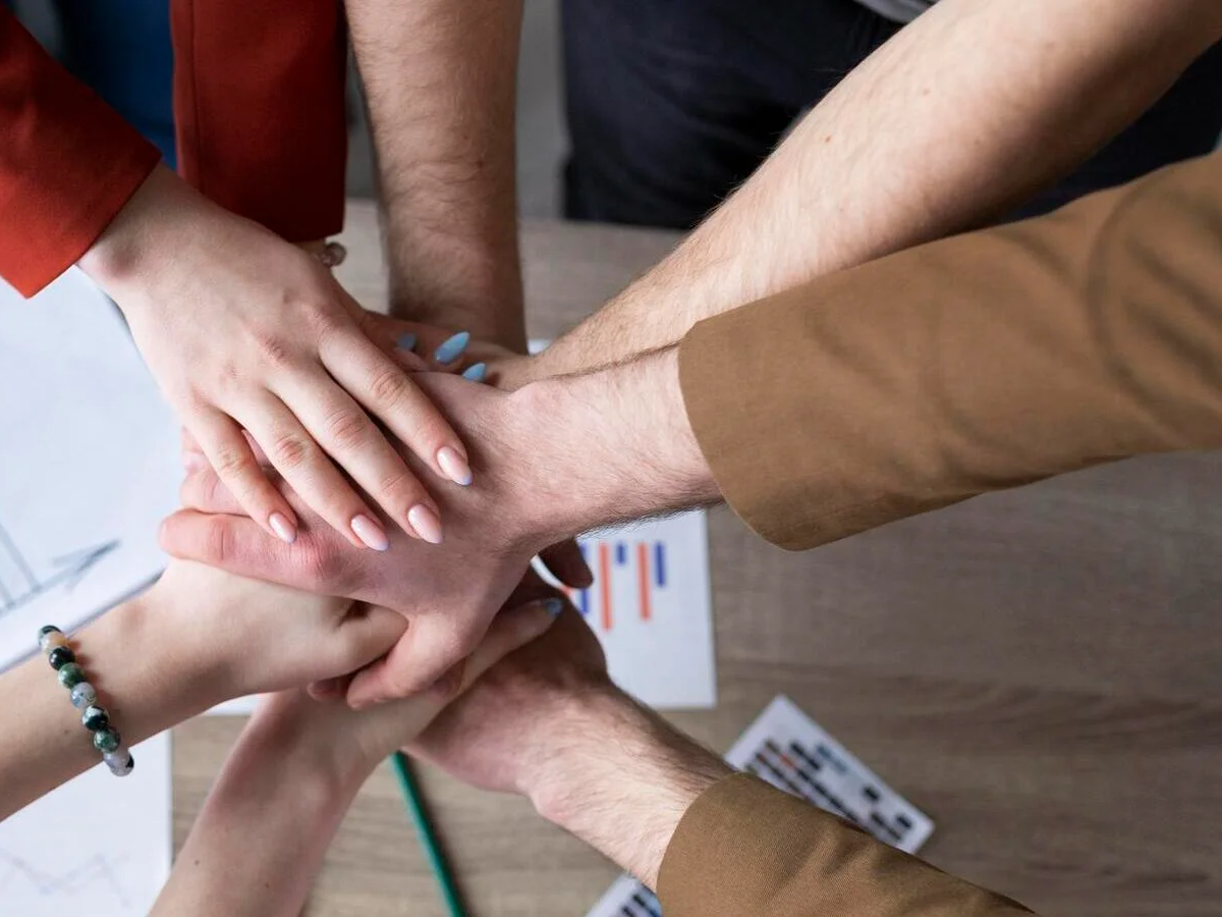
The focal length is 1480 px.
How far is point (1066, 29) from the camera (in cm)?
53.3
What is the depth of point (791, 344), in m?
0.531
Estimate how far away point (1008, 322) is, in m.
0.490
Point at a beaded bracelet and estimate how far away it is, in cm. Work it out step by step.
Position in the image: (84, 700)
Edges: (43, 627), (125, 774)
Span in the image = √((125 - 43)² + (774 - 627)²) = 168 px
Real span ≈ 7.7 cm
Distance = focal length · real span / span in the image = 1480 · 7.7 / 168 = 67.8 cm
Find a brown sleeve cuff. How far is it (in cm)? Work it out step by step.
Position in the image: (782, 427)
Edges: (719, 315), (844, 536)
Span in the image = √((844 - 719)² + (536 - 315)²) = 254 px
Real span ≈ 9.3 cm
Distance = focal length · real span / span in the image = 1480 · 9.3 / 254 = 54.2 cm
